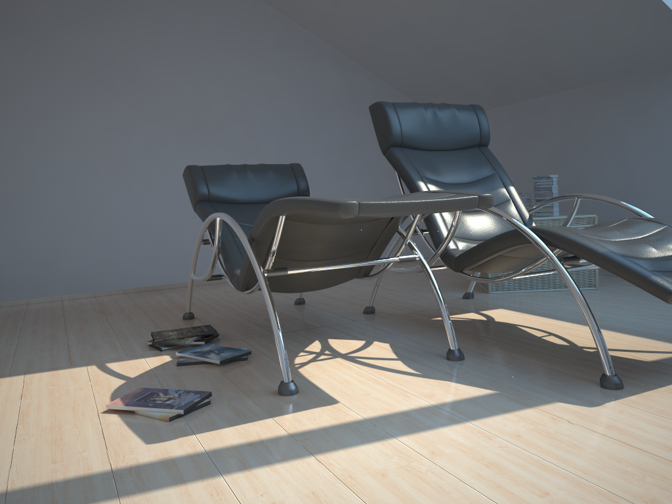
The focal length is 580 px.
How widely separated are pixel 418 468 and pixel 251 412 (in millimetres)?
680

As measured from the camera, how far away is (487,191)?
3.29 meters

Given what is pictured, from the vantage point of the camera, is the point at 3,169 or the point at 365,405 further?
the point at 3,169

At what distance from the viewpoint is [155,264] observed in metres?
5.07

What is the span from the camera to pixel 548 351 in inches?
99.0

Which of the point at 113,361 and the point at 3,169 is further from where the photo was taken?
the point at 3,169

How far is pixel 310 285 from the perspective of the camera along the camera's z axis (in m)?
2.83

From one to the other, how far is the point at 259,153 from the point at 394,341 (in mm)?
3099

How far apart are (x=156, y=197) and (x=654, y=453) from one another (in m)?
4.37

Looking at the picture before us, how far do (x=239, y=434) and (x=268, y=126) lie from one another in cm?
408

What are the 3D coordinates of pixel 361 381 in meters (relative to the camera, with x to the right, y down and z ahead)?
(0.10, 0.50, 2.23)

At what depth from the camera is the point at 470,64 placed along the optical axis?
5.00 metres

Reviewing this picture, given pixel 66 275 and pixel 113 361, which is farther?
pixel 66 275

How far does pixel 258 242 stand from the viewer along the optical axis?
245 cm

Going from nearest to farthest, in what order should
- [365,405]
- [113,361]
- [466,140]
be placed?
1. [365,405]
2. [113,361]
3. [466,140]

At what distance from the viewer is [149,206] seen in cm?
502

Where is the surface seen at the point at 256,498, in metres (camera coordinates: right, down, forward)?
(-0.19, 0.58, 1.38)

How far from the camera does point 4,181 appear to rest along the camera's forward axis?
14.9ft

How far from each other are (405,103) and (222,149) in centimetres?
238

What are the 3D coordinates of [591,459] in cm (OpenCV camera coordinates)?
(65, 53, 149)

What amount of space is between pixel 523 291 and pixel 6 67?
13.8 ft

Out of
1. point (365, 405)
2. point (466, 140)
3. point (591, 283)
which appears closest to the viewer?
point (365, 405)

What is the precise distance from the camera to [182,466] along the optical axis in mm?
1574
